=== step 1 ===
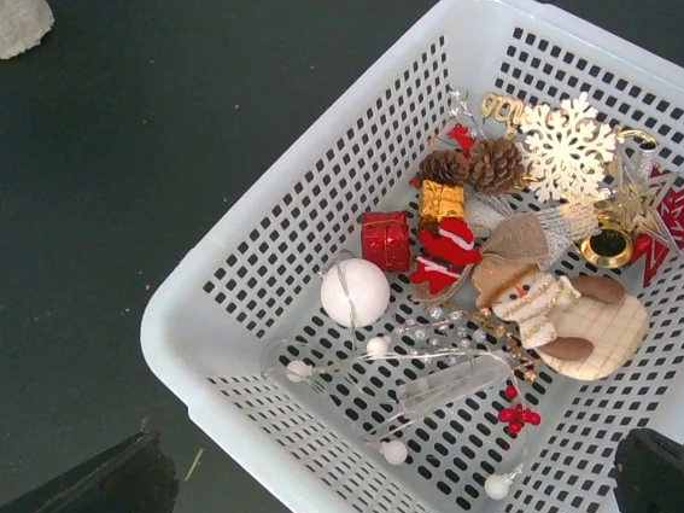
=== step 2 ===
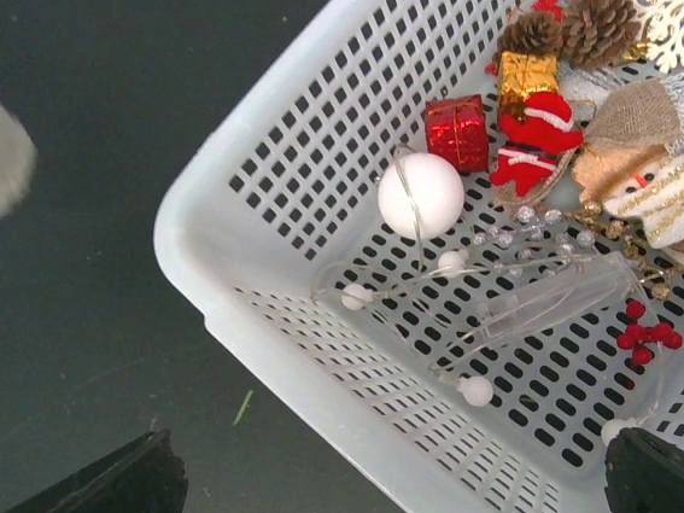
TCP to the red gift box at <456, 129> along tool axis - 8in
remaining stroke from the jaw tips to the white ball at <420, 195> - 7in
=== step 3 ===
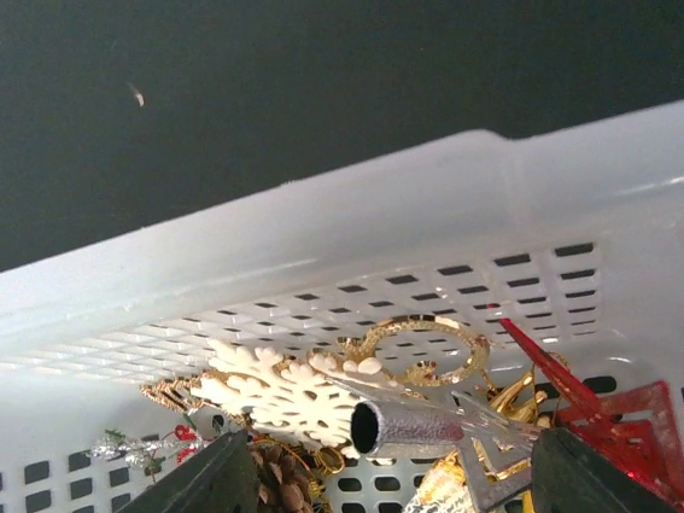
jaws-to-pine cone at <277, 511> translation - left: 2in, down: 3in, forward: 2in
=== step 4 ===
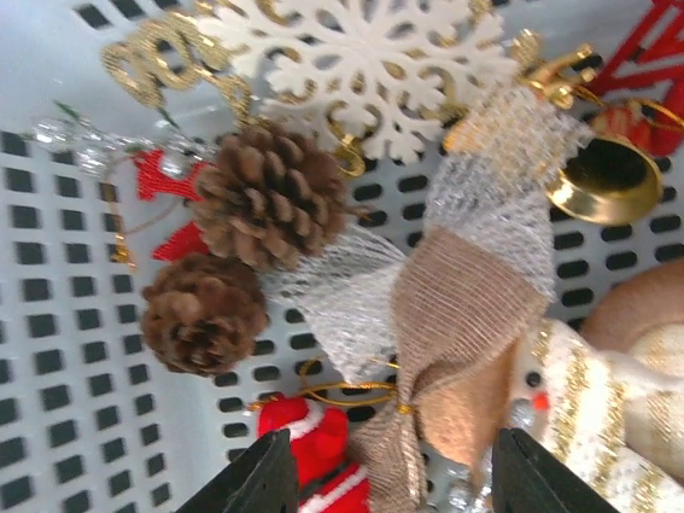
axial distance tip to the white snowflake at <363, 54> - 3in
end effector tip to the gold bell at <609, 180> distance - 4in
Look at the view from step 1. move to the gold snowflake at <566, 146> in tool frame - right: 5in, up: 1in, forward: 12in
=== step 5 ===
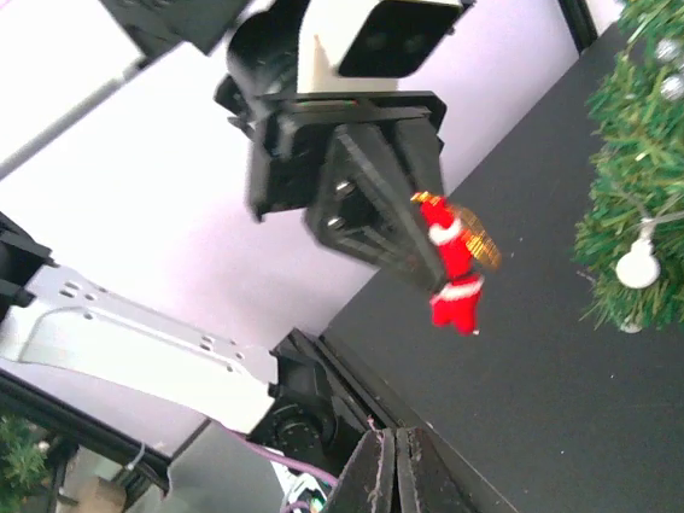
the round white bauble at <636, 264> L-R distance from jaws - right: 4in
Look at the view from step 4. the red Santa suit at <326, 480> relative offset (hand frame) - left: 1in, down: 2in, forward: 1in
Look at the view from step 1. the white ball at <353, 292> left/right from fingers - left: 1in
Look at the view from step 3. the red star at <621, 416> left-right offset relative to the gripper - right: 3in
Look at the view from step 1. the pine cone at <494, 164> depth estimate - 14in
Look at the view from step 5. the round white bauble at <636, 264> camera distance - 7in
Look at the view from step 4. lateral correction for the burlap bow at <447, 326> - right
